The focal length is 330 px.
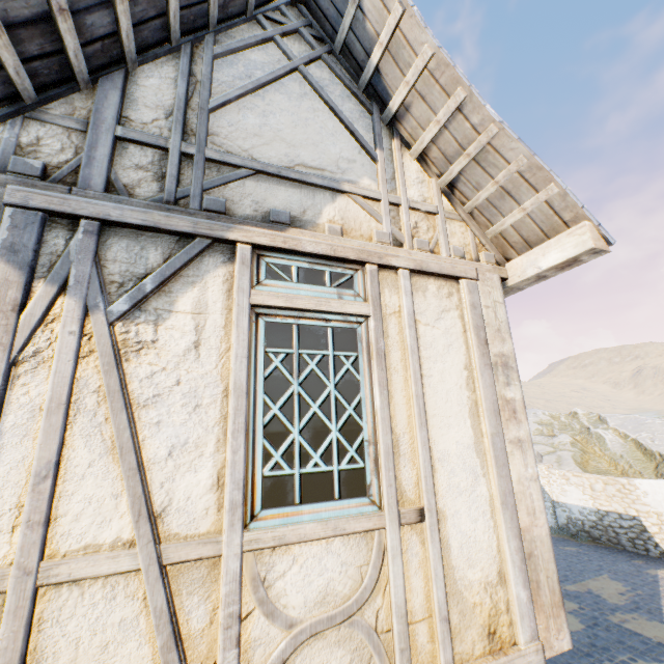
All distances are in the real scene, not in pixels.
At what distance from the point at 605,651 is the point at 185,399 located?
12.5 metres

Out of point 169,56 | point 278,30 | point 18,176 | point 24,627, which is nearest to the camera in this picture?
point 24,627

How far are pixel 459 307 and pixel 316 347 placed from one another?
55.7 inches

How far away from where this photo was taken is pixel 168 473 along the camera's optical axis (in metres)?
1.81

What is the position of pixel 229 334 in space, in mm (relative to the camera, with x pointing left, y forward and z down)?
(658, 2137, 17)

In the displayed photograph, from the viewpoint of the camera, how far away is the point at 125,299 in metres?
1.94

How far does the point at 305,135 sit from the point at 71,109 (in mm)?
1719

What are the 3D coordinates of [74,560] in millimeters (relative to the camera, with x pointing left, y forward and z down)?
(1210, 1558, 1073)

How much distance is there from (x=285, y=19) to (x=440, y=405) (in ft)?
12.9

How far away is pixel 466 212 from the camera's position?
344cm

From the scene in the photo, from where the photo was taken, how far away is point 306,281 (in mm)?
2451

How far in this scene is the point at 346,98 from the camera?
331 centimetres

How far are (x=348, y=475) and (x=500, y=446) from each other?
1328 mm

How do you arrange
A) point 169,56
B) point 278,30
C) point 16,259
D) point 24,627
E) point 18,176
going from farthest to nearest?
point 278,30
point 169,56
point 18,176
point 16,259
point 24,627

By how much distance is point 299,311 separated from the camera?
2.36 metres

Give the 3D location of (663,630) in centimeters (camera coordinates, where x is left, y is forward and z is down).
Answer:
(-899, 901, 809)

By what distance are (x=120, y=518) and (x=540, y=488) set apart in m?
2.99

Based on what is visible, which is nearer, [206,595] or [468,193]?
[206,595]

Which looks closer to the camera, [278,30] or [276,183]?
[276,183]

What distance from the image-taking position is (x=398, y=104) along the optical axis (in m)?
3.18

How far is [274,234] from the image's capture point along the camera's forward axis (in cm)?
240

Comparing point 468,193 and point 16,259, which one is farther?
point 468,193

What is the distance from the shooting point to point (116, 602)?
159cm
